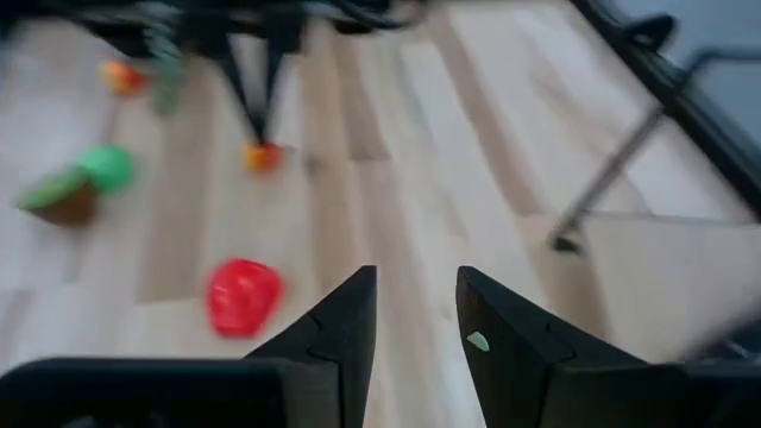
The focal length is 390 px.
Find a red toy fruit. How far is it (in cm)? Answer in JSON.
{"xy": [244, 285], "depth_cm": 26.8}
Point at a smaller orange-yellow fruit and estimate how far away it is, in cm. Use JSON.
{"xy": [123, 77], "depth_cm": 39.7}
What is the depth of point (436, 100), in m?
0.42
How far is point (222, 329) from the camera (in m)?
0.26
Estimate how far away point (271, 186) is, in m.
0.35
